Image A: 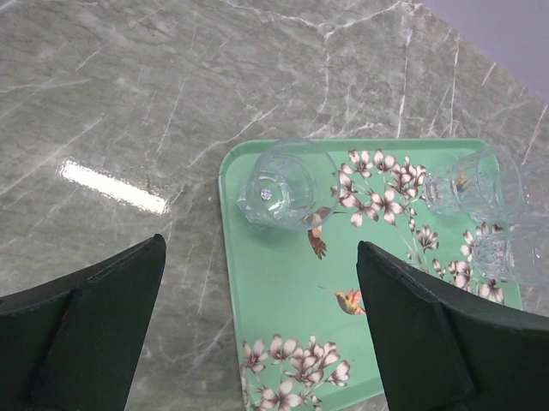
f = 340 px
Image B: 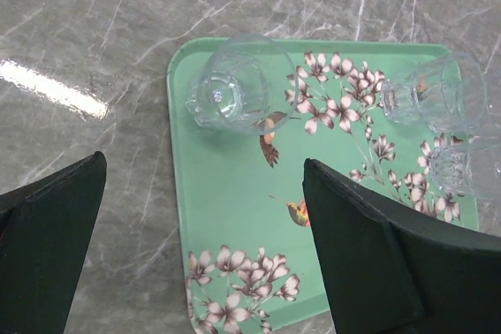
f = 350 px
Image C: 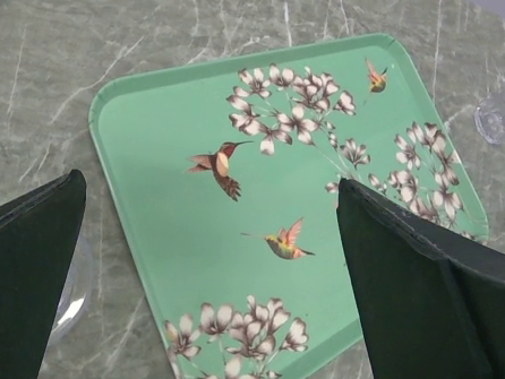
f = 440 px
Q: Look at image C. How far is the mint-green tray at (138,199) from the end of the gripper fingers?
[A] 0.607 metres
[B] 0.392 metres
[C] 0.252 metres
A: [C] 0.252 metres
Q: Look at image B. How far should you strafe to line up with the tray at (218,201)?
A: 0.007 metres to the right
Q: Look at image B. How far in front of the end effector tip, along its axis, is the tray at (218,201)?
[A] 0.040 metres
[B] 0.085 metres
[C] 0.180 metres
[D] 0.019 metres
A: [B] 0.085 metres
